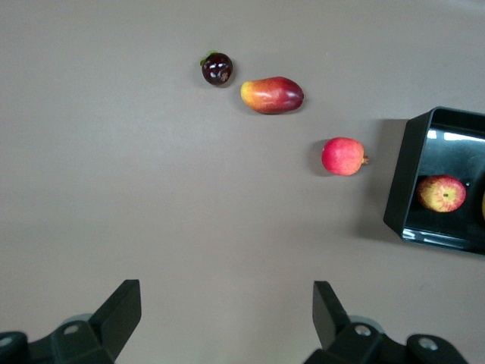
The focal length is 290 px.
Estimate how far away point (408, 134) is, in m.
0.575
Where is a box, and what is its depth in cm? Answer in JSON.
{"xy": [399, 190], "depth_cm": 56.5}
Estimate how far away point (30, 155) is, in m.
0.651
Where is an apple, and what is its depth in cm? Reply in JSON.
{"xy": [442, 193], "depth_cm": 54.1}
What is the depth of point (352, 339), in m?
0.100
